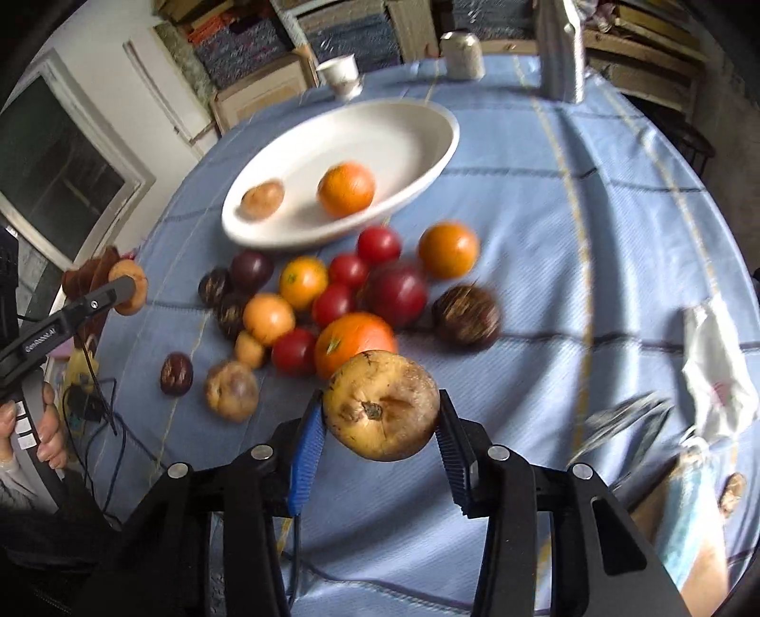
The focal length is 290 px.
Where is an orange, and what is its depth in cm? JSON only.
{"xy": [357, 332], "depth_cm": 14.8}
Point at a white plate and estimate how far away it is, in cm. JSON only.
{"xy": [404, 142], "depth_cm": 27.2}
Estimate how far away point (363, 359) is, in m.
0.106
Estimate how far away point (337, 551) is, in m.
0.127
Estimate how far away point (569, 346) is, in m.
0.142
